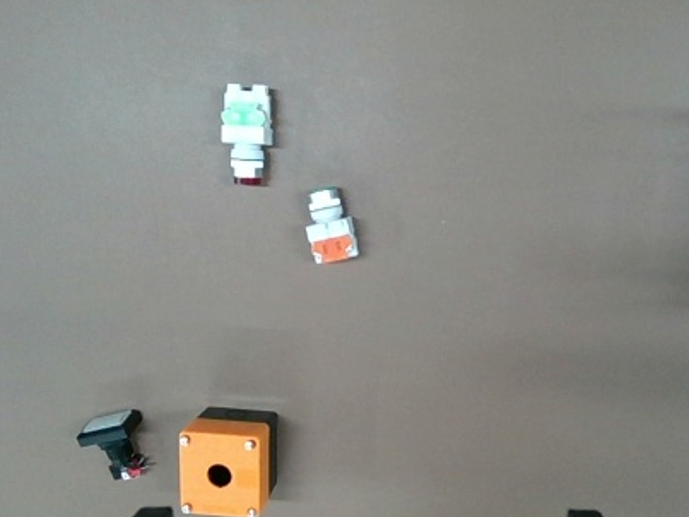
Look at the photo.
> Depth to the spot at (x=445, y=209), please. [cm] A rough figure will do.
58 centimeters
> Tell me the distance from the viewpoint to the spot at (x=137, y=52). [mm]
604 millimeters
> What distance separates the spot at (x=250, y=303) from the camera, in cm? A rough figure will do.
62 centimeters
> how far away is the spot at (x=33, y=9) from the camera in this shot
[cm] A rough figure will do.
61 centimeters
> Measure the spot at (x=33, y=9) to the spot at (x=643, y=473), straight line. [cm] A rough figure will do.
69 centimeters
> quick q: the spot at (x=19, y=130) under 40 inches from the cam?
yes
